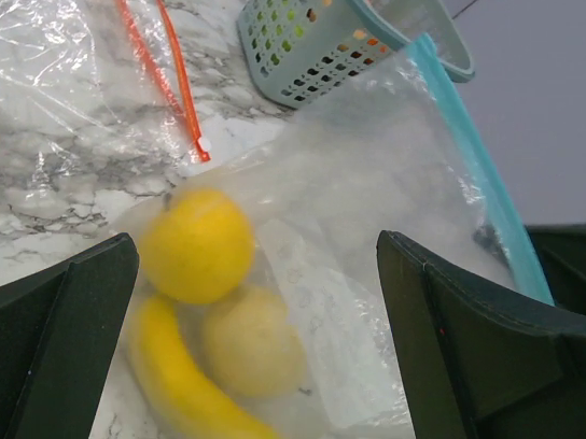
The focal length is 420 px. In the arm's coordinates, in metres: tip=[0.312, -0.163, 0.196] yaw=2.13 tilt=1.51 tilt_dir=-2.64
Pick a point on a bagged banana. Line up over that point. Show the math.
Bagged banana: at (173, 374)
Going straight down, the gripper lands at: (85, 352)
Offset right in the image ≈ 0.045 m
Offset up in the image ≈ -0.014 m
Image right, in the arm's axes = (cos(yaw), sin(yaw)) = (cos(2.13), sin(2.13)) = (-0.531, 0.848)
Image up, in the arm's axes = (-sin(yaw), cos(yaw)) = (-0.848, -0.531)
Move = offset right · image right + offset up · image up = 0.045 · (-0.531, 0.848) + (-0.014) · (-0.848, -0.531) = (-0.012, 0.046) m
Goal = tip + move = (0.312, -0.163) + (-0.012, 0.046) = (0.300, -0.117) m
Length of the move = √((-0.012)² + 0.046²) = 0.048 m
Lined up before the move (within 0.02 m)? 0.048 ≥ 0.02, so no
